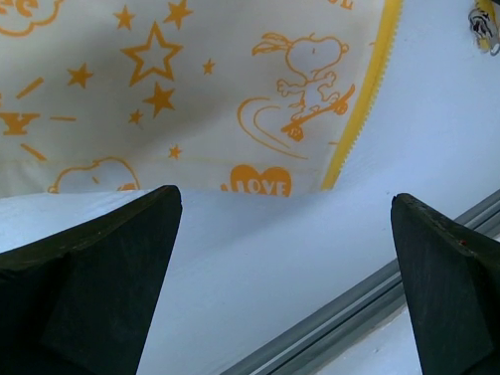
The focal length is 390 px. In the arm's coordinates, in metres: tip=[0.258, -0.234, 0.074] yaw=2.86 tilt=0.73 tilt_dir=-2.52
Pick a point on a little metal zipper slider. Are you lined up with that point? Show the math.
Little metal zipper slider: at (483, 27)
Going straight down, the gripper lands at: (229, 152)
Offset right in the picture ≈ 0.177 m
Offset up in the picture ≈ 0.062 m
Picture right, in the arm's axes = (cos(yaw), sin(yaw)) = (cos(2.86), sin(2.86)) = (-0.961, 0.278)
Picture up, in the arm's axes = (-sin(yaw), cos(yaw)) = (-0.278, -0.961)
Move = offset right × picture right + offset up × picture up = 0.177 × (-0.961, 0.278) + 0.062 × (-0.278, -0.961) = (-0.187, -0.010) m
New position = tip + move = (0.258, -0.234) + (-0.187, -0.010) = (0.071, -0.244) m
Distance to move = √((-0.187)² + (-0.010)²) = 0.187 m
Lined up (within 0.02 m)? 0.187 ≥ 0.02, so no
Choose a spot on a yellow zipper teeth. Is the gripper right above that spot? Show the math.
Yellow zipper teeth: at (351, 131)
Going straight down, the gripper lands at: (229, 152)
Offset right in the picture ≈ 0.075 m
Offset up in the picture ≈ 0.002 m
Picture right, in the arm's axes = (cos(yaw), sin(yaw)) = (cos(2.86), sin(2.86)) = (-0.961, 0.278)
Picture up, in the arm's axes = (-sin(yaw), cos(yaw)) = (-0.278, -0.961)
Move = offset right × picture right + offset up × picture up = 0.075 × (-0.961, 0.278) + 0.002 × (-0.278, -0.961) = (-0.073, 0.019) m
New position = tip + move = (0.258, -0.234) + (-0.073, 0.019) = (0.185, -0.215) m
Distance to move = √((-0.073)² + 0.019²) = 0.075 m
Lined up (within 0.02 m)? 0.075 ≥ 0.02, so no
